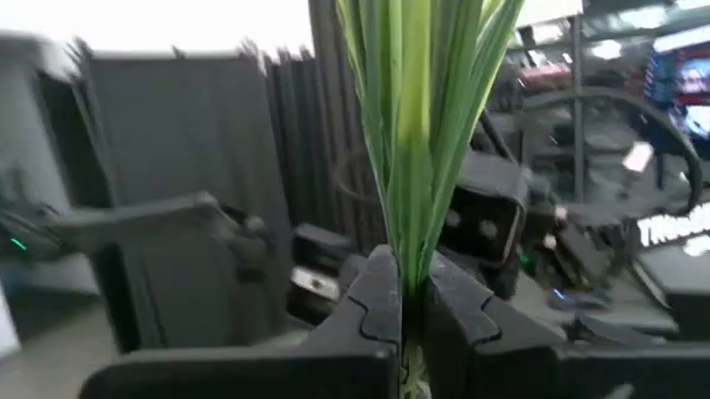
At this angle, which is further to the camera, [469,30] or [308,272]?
[308,272]

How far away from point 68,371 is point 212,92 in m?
1.916

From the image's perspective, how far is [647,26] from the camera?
272.1cm

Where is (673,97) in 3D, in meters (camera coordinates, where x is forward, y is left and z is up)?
(1.006, -0.852, 0.272)

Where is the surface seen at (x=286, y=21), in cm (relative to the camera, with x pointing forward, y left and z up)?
(245.7, 42.0, 110.2)

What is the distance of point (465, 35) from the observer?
8.1 cm

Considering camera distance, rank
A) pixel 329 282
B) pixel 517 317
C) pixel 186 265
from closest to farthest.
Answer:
pixel 517 317, pixel 329 282, pixel 186 265

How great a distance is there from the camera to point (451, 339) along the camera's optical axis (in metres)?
0.067

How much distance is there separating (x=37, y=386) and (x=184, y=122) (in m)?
1.786

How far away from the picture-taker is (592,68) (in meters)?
2.925

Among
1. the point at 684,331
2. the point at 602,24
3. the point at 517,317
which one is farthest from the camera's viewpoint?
the point at 602,24

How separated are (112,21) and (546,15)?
2930mm

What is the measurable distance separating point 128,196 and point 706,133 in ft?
6.986

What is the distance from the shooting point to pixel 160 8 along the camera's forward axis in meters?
2.292

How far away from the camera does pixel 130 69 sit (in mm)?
1817

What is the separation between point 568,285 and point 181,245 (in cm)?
207.7

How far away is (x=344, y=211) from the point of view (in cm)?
43.6

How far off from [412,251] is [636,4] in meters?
3.592

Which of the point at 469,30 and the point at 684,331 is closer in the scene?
the point at 469,30

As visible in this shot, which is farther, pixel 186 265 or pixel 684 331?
pixel 186 265

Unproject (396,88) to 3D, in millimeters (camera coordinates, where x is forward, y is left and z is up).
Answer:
(85, -9, 24)

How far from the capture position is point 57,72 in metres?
2.124

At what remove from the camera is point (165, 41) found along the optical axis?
2.194 meters
